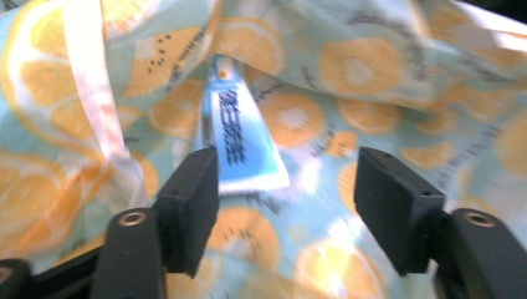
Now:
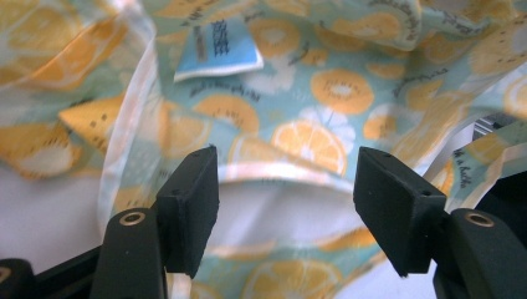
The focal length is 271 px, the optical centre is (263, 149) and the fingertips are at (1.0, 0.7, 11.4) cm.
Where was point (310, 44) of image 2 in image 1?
[335, 126]
